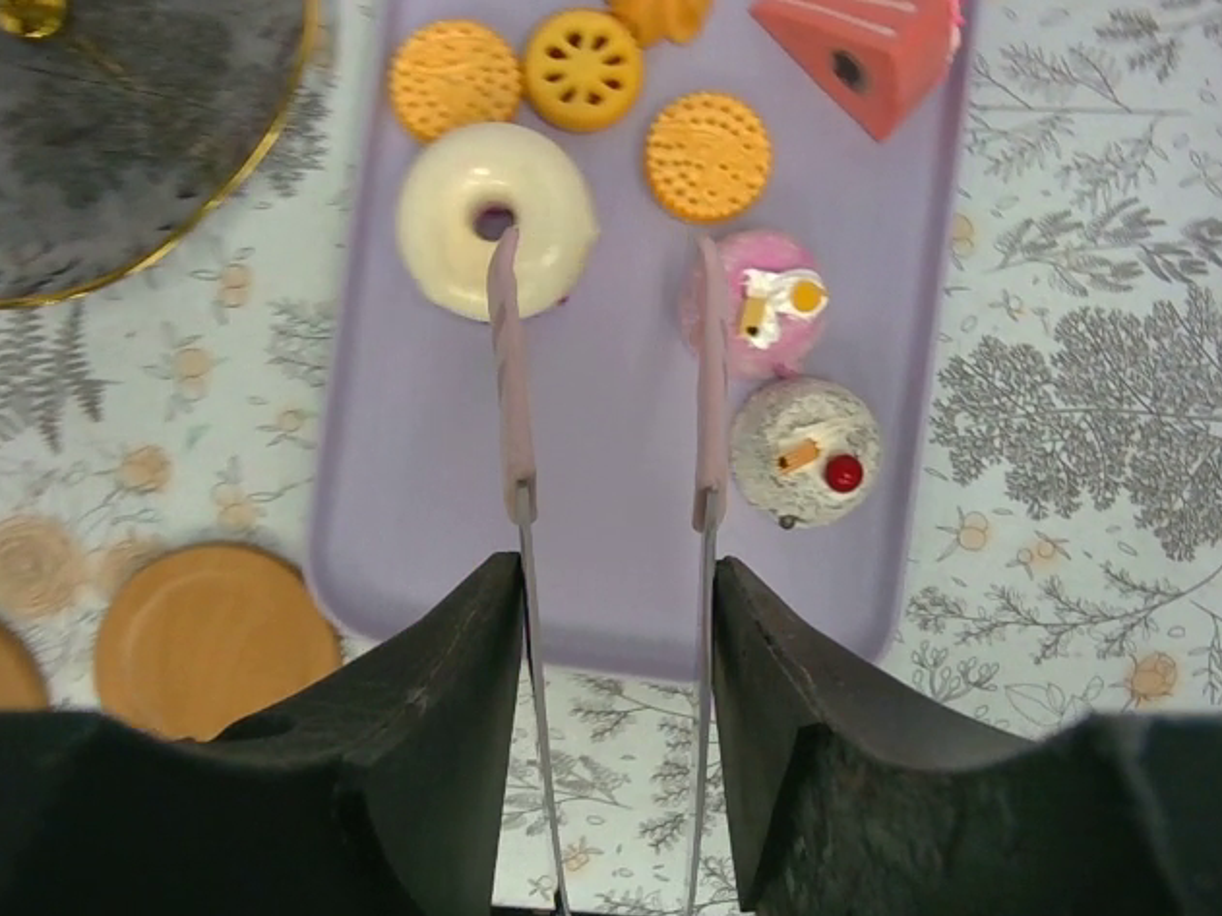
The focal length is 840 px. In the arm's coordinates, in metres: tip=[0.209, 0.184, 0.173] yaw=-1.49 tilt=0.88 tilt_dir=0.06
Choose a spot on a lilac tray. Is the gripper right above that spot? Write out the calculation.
Lilac tray: pixel (409, 523)
Going straight down, the gripper lands at: (609, 526)
Offset right in the image ≈ -0.075 m
Offset up in the image ≈ 0.002 m
Image right, in the arm's axes = (cos(yaw), sin(yaw)) = (cos(-1.49), sin(-1.49)) = (0.081, -0.997)
Image up, in the arm's axes = (-sin(yaw), cos(yaw)) = (0.997, 0.081)
Move = offset right · image right + offset up · image up = -0.075 · (0.081, -0.997) + 0.002 · (0.997, 0.081) = (-0.004, 0.075) m
Goal = tip + move = (0.209, 0.184) + (-0.004, 0.075) = (0.205, 0.259) m
Distance to move = √((-0.004)² + 0.075²) = 0.075 m
Lined up (within 0.02 m)? 0.075 ≥ 0.02, so no
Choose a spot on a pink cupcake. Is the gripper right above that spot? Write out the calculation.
Pink cupcake: pixel (779, 295)
Going straight down, the gripper lands at: (609, 526)
Offset right in the image ≈ 0.059 m
Offset up in the image ≈ 0.081 m
Image right, in the arm's axes = (cos(yaw), sin(yaw)) = (cos(-1.49), sin(-1.49)) = (0.081, -0.997)
Image up, in the arm's axes = (-sin(yaw), cos(yaw)) = (0.997, 0.081)
Move = offset right · image right + offset up · image up = 0.059 · (0.081, -0.997) + 0.081 · (0.997, 0.081) = (0.086, -0.052) m
Goal = tip + move = (0.209, 0.184) + (0.086, -0.052) = (0.295, 0.132) m
Distance to move = √(0.086² + (-0.052)²) = 0.100 m
Lined up (within 0.02 m)? 0.100 ≥ 0.02, so no
